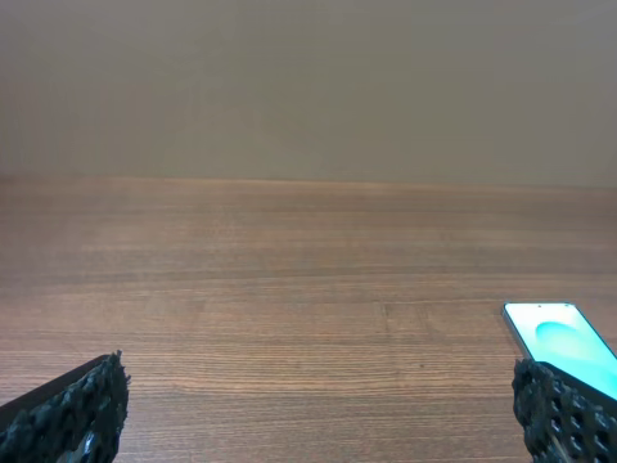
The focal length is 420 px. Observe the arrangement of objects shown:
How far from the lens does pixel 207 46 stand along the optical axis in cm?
54.5

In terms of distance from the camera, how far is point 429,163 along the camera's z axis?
620 millimetres

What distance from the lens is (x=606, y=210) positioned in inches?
22.29

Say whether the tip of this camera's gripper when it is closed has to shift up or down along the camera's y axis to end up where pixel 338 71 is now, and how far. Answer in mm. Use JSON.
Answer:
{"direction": "up", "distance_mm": 248}

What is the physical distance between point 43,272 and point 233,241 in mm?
189

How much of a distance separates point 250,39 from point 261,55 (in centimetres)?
2.4

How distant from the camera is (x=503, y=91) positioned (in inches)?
22.23

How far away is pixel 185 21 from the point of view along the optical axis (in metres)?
0.530

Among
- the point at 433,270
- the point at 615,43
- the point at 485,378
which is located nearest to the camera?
the point at 485,378

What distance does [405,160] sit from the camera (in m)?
0.619

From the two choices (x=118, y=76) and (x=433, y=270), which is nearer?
(x=433, y=270)

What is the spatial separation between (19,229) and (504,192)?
25.27 inches

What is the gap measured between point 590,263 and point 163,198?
0.533m

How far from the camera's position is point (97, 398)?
0.279ft

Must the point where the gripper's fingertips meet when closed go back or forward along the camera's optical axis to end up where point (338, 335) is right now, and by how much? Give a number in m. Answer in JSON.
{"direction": "forward", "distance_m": 0.256}

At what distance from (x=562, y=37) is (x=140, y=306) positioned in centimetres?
60.0

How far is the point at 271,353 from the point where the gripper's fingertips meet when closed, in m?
0.249

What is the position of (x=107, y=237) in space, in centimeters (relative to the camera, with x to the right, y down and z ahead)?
(-22.8, 0.7, 48.5)

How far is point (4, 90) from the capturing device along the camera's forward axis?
0.578 metres

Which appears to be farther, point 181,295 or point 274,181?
point 274,181

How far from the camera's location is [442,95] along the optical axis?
569 mm

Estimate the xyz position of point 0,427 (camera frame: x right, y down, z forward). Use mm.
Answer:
(-45, 29, 63)

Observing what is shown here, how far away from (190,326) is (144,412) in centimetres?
8.6

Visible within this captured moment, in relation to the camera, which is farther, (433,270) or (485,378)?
(433,270)

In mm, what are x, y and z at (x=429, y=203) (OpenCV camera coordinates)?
(169, -38, 572)

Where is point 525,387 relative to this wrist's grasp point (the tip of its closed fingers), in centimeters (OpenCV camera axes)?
(4.7, 0.3, 0.1)

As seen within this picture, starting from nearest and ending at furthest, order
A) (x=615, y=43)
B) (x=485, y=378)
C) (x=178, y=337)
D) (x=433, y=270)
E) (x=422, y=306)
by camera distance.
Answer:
(x=485, y=378) → (x=178, y=337) → (x=422, y=306) → (x=433, y=270) → (x=615, y=43)
